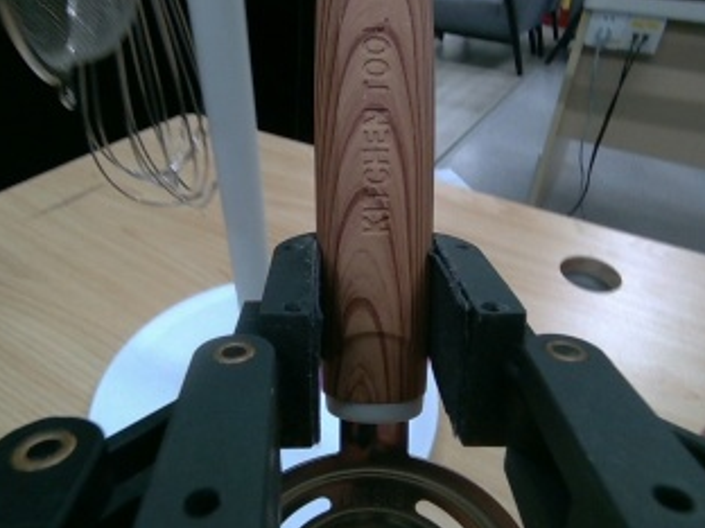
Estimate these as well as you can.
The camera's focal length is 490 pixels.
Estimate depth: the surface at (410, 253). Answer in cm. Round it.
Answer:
Relative to the camera, the surface at (410, 253) sits at a depth of 9 centimeters.
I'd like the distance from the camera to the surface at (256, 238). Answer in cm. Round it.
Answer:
The range from the camera to the surface at (256, 238) is 23 centimeters.
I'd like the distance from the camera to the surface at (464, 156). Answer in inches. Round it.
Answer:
The surface at (464, 156) has a depth from the camera of 83 inches.
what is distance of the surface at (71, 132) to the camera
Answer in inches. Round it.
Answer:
The estimated depth of the surface at (71, 132) from the camera is 48 inches.
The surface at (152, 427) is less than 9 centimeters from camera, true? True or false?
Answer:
True.
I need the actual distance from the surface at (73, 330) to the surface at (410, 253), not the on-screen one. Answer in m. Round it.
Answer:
In the real scene, the surface at (73, 330) and the surface at (410, 253) are separated by 0.34 meters, point to point.
